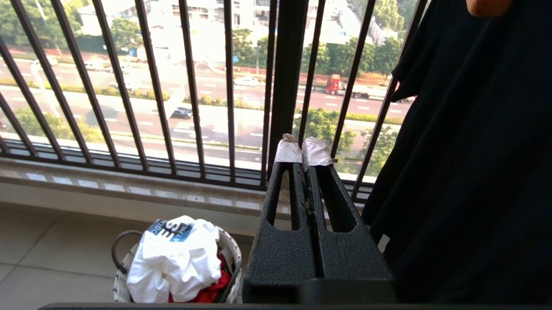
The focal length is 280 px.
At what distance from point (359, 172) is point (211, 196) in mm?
616

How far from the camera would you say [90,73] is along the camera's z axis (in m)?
0.980

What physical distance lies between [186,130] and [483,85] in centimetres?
96.7

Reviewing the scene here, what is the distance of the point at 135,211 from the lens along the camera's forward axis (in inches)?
50.39

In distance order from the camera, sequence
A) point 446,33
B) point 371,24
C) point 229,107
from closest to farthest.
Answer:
point 446,33 → point 371,24 → point 229,107

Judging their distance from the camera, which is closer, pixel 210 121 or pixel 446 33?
pixel 446 33

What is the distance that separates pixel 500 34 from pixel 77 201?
1568 millimetres

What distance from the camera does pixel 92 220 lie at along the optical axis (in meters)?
1.310

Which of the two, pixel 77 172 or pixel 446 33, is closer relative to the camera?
pixel 446 33

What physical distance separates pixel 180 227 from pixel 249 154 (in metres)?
0.392

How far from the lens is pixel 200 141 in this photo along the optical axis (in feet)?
3.566

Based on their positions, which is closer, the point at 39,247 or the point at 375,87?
the point at 375,87

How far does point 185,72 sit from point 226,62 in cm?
15.7

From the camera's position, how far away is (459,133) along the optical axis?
0.408 meters

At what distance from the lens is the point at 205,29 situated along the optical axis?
2.729 ft

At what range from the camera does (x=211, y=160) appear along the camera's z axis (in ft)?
3.900

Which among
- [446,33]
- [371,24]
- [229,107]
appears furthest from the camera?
[229,107]

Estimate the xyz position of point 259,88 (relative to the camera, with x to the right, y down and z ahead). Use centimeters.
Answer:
(-6.3, -22.9, 95.2)

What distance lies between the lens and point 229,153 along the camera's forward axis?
109.3 cm

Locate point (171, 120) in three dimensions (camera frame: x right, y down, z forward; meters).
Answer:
(-0.412, -0.136, 1.072)

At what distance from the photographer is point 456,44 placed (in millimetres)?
402

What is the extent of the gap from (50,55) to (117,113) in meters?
0.272

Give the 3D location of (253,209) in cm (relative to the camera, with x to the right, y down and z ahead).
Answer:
(-9.9, 21.8, 112.8)
